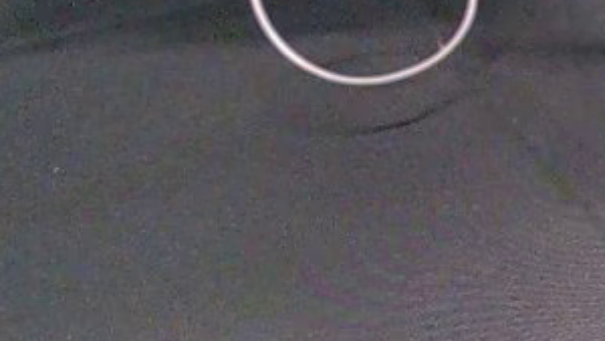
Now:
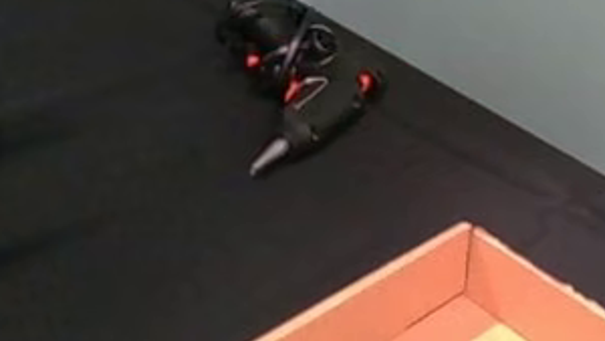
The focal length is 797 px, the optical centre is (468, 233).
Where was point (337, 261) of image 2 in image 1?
out of view
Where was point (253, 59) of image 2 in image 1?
out of view
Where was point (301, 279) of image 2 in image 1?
out of view
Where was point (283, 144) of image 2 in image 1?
out of view
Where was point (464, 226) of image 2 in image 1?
out of view
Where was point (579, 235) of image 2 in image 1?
out of view
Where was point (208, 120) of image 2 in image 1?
out of view
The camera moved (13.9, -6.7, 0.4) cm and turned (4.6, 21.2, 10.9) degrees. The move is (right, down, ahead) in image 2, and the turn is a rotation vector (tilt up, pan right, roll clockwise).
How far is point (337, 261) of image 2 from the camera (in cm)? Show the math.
In image 1: out of view, so can't triangulate
Estimated depth ≈ 38.3 cm
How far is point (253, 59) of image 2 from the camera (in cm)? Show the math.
In image 1: out of view, so can't triangulate
Estimated depth ≈ 46.7 cm
